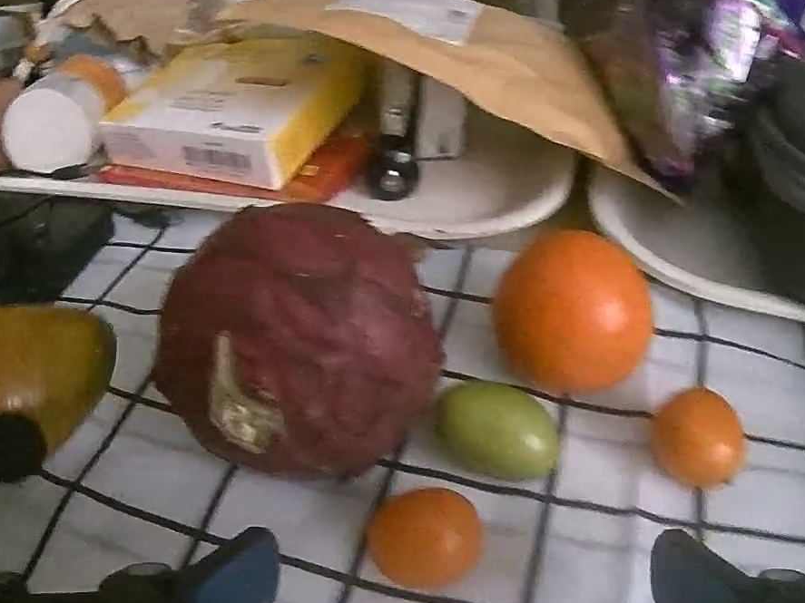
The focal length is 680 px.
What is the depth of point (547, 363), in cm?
19.8
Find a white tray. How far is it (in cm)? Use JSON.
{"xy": [477, 210], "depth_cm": 28.6}
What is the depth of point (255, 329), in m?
0.15
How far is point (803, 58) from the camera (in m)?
0.26
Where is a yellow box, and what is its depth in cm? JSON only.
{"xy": [232, 115], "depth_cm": 28.5}
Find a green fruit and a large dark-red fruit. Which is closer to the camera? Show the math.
Green fruit: at (495, 428), depth: about 18.6 cm
Large dark-red fruit: at (296, 337), depth: about 15.0 cm
Comparison: 15.0 < 18.6
Answer: large dark-red fruit
